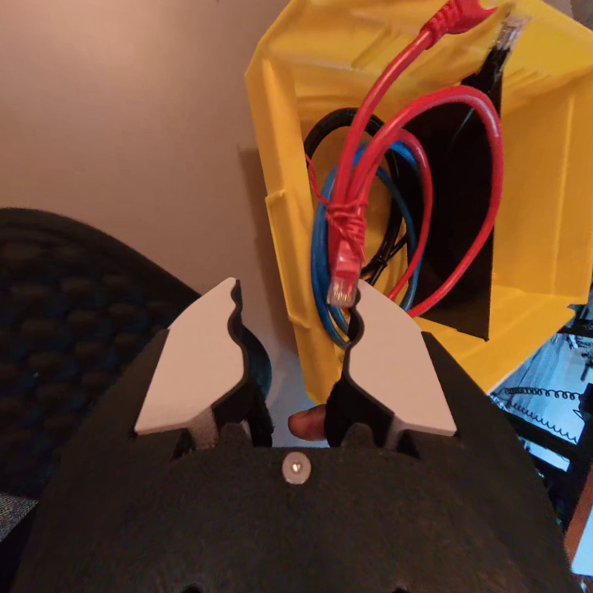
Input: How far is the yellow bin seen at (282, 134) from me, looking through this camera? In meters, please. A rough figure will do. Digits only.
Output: 0.12
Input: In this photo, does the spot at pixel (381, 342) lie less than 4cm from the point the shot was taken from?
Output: no
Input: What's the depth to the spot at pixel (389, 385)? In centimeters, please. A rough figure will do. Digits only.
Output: 7
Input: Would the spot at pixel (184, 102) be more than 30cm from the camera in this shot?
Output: no
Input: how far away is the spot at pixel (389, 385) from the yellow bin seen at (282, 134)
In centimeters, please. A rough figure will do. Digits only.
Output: 12
